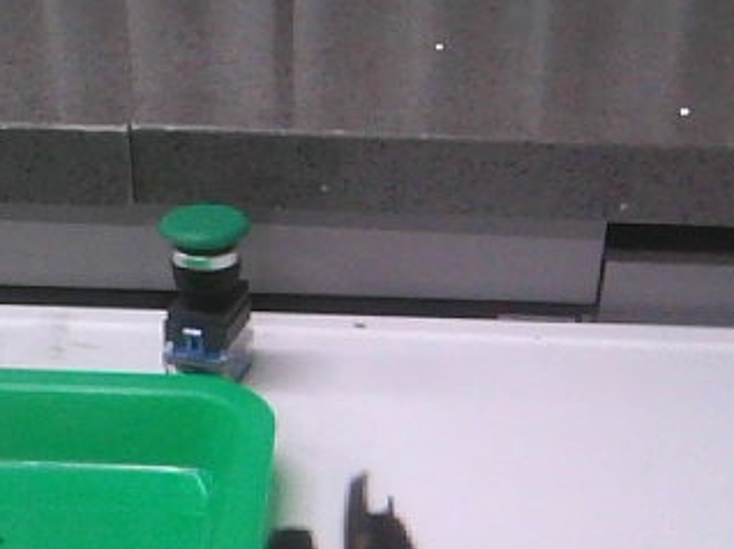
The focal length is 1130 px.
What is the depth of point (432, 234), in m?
0.548
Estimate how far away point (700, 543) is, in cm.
41.1
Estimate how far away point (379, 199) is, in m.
0.526
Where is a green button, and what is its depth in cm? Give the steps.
Position in the image: (199, 229)
Edges: (160, 228), (248, 228)
Size in pixels = 248 − 160 = 88 px
Real size ≈ 3.6 cm
Depth = focal length × real size ÷ size in pixels = 1130 × 3.6 ÷ 88 = 46.2 cm
